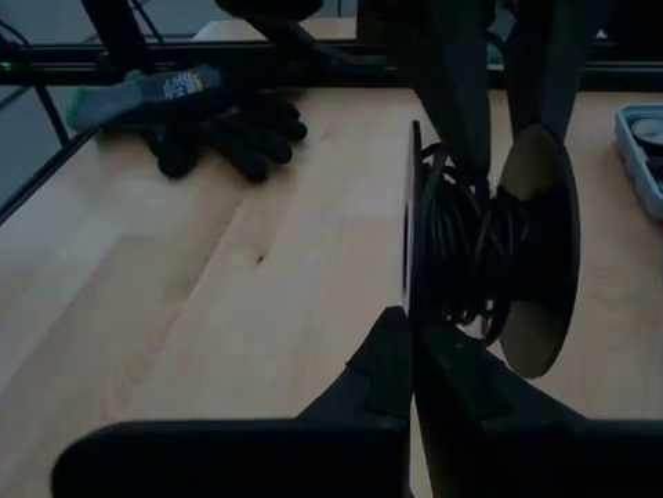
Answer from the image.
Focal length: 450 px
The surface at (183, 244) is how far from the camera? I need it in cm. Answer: About 35 centimeters
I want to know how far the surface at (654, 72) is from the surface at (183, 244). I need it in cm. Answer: About 43 centimeters
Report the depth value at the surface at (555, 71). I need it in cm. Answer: About 12 centimeters
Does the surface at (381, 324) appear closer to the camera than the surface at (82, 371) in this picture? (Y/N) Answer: Y
